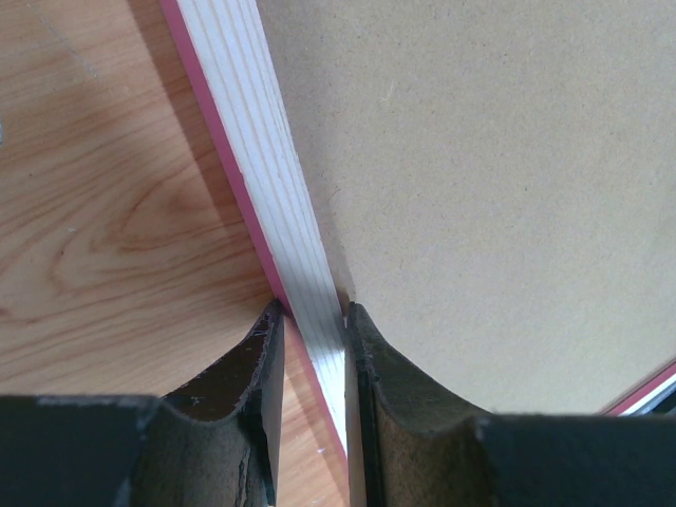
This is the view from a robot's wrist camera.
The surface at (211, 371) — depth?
88 millimeters
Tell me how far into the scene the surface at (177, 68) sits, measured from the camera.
103 millimeters
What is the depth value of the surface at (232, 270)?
137 millimeters
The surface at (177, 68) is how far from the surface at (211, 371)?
69 millimeters
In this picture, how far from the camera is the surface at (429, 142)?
147 millimeters
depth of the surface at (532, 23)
144 millimeters
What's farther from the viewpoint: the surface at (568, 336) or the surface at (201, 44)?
The surface at (568, 336)
